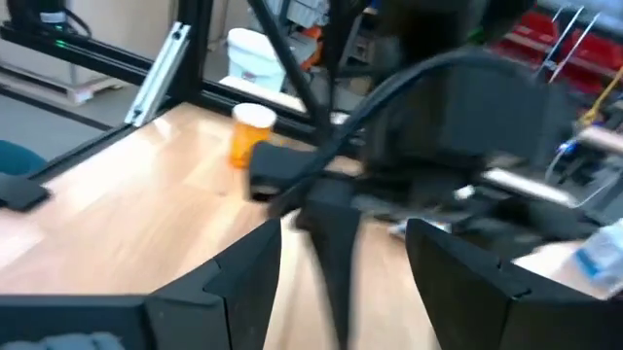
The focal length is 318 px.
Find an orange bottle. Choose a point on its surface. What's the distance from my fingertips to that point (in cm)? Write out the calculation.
Where the fingertips would meet: at (344, 230), depth ≈ 10.9 cm
Orange bottle: at (251, 131), depth ≈ 34.7 cm
Forward = object depth - fingertip depth = 34.7 - 10.9 = 23.8 cm
Right of the fingertips ≈ -7.8 cm
Down from the fingertips ≈ -6.8 cm
Total distance = √(forward² + right² + down²) = √(23.8² + (-7.8)² + (-6.8)²) = 26.0 cm
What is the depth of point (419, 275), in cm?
9.5
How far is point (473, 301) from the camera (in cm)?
6.8
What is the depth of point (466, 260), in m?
0.073
